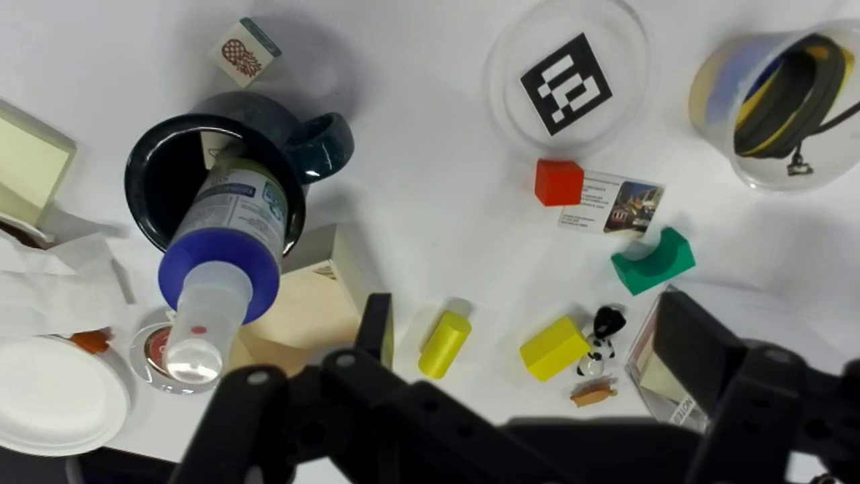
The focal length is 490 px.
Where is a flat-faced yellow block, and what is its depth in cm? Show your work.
Location: (554, 349)
Edges: (527, 368), (580, 331)
Size in pixels = sqrt((580 - 527)**2 + (368 - 331)**2) = 65 px
Physical size ~ 6.3 cm
Distance = focal length * physical size / size in pixels = 490 * 6.3 / 65 = 47.5 cm
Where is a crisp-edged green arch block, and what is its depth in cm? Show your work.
Location: (658, 261)
Edges: (619, 278), (688, 242)
Size in pixels = sqrt((688 - 619)**2 + (278 - 242)**2) = 78 px
Physical size ~ 6.5 cm
Distance = focal length * physical size / size in pixels = 490 * 6.5 / 78 = 40.8 cm
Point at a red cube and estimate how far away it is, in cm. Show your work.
Location: (560, 183)
Edges: (535, 182), (583, 185)
Size in pixels = sqrt((583 - 535)**2 + (185 - 182)**2) = 48 px
Physical size ~ 3.8 cm
Distance = focal length * physical size / size in pixels = 490 * 3.8 / 48 = 38.8 cm
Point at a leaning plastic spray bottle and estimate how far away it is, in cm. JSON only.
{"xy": [225, 249], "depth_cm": 21.6}
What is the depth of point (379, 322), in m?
0.134
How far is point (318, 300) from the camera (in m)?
0.449
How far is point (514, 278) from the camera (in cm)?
46.2
